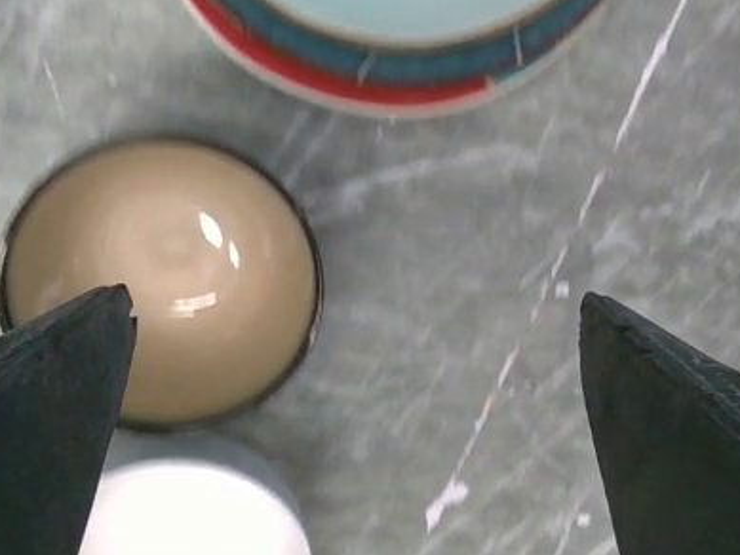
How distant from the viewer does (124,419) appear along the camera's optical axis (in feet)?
1.111

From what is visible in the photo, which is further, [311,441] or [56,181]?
[311,441]

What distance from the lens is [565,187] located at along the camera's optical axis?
1.310 feet

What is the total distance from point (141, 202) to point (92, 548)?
0.154 meters

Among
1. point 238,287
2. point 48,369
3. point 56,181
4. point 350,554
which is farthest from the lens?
point 350,554

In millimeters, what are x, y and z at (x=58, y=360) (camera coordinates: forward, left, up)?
(118, 44, -12)

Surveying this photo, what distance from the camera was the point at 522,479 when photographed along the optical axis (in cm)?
45.6

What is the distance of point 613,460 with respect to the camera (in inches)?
5.02

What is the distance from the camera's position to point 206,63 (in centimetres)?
35.5

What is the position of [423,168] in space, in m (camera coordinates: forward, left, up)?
(0.386, -0.025, 0.052)

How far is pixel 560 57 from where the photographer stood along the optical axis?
1.236 feet

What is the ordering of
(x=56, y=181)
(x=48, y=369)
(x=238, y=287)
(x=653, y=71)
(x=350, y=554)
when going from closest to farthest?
(x=48, y=369) → (x=56, y=181) → (x=238, y=287) → (x=653, y=71) → (x=350, y=554)

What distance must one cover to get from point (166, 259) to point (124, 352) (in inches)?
8.10

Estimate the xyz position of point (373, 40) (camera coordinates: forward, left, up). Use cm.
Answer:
(31.3, -0.2, 9.2)

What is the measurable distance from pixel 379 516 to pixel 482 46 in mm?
256

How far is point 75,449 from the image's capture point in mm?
126

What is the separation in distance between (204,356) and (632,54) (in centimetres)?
24.1

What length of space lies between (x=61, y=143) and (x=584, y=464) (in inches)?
12.48

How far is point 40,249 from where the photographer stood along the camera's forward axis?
0.316 metres

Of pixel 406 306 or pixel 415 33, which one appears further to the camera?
pixel 406 306

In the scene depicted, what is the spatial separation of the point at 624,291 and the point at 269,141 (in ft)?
0.650

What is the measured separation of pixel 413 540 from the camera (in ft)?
1.506

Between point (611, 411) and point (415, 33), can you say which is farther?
point (415, 33)
